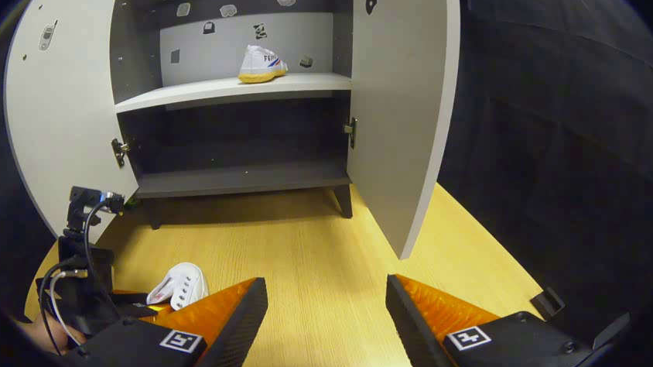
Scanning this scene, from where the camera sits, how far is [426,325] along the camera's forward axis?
0.084 metres

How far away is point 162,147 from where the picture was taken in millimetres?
556

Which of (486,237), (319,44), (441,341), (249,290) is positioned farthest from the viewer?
(319,44)

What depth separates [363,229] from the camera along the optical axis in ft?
1.746

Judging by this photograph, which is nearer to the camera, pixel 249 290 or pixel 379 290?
pixel 249 290

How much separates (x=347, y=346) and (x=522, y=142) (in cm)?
86.9

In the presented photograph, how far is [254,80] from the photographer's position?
368 mm

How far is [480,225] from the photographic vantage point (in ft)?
1.748

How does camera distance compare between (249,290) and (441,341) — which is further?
(249,290)

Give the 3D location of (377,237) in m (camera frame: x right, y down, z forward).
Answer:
(0.110, 0.132, 0.512)

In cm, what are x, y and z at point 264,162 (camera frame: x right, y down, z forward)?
(-14.1, -5.2, 54.3)

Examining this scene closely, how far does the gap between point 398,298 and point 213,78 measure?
0.684 metres

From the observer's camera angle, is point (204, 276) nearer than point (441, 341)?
No

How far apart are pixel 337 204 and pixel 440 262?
11.71 inches

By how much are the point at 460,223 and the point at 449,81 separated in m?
0.488

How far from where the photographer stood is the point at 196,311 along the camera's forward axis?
0.308 ft

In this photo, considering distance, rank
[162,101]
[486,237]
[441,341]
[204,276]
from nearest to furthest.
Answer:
[441,341], [162,101], [204,276], [486,237]

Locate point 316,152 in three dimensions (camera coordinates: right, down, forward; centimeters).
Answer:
(-2.5, -8.4, 59.3)

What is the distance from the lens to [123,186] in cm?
35.6

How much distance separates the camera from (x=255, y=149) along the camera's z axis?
1.969ft

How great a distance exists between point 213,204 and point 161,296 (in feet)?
1.155

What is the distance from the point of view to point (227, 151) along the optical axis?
0.589 m

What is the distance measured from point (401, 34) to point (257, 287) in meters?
0.292
